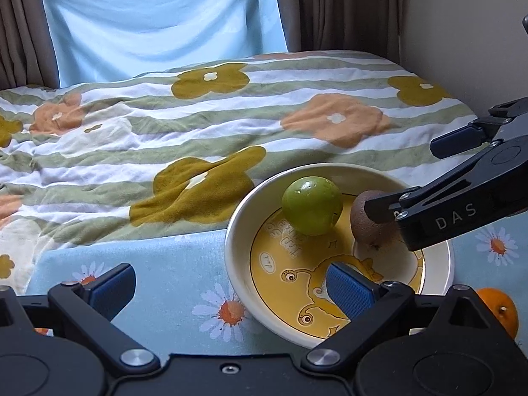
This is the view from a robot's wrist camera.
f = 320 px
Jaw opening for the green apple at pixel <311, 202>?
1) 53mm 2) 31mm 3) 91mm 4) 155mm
1
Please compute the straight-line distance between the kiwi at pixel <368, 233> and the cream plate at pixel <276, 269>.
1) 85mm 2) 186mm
1
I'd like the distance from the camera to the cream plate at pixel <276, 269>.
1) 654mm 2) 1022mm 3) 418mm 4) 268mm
4
